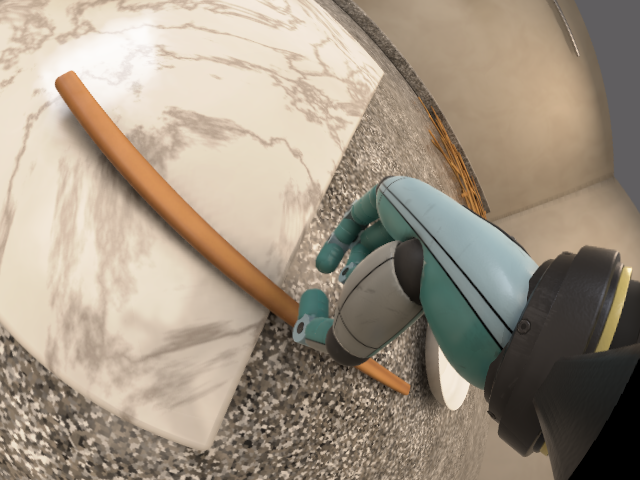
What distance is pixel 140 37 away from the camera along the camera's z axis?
0.495ft

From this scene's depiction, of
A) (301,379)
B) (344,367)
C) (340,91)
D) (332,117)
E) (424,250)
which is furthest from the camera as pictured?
(340,91)

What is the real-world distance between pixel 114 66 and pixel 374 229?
0.289 m

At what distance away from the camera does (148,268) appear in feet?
0.448

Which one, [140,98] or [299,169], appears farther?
[299,169]

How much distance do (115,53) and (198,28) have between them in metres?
0.133

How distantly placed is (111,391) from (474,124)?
252.6cm

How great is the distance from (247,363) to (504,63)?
2.425 metres

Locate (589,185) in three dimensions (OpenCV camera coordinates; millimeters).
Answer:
(3014, -609, 1462)

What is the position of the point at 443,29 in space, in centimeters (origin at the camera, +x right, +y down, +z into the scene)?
(96.5, -164.5, 122.4)

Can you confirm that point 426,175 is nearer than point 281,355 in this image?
No

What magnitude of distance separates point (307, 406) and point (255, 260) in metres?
0.156

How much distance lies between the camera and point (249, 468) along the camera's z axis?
0.142 metres

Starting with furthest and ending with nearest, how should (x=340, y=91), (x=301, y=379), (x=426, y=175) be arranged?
1. (x=426, y=175)
2. (x=340, y=91)
3. (x=301, y=379)

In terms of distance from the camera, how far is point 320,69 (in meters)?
0.391

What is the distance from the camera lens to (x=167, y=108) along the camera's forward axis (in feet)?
0.556

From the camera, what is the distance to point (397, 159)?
0.547 m

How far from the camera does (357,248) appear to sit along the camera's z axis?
0.608 feet

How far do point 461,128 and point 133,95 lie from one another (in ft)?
7.880

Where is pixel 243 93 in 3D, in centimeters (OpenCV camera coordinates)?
(-8.9, -17.0, 23.9)

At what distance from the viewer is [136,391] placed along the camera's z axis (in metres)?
0.104

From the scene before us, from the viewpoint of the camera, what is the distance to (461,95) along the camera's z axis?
5.232 feet

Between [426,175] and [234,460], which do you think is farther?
[426,175]
